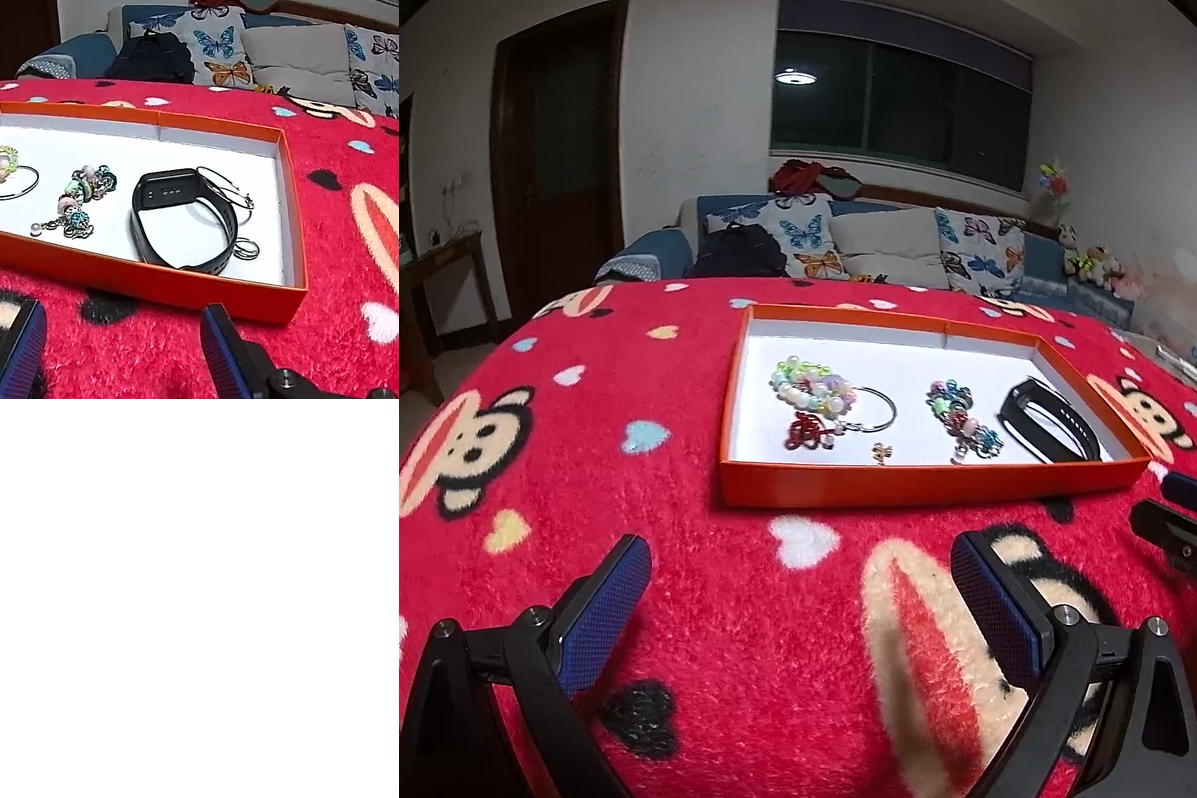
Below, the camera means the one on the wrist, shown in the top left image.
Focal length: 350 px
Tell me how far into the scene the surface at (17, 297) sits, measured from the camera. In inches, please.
6.7
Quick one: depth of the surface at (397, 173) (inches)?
13.3
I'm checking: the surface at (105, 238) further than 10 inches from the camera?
no
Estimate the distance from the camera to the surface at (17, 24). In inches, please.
76.4
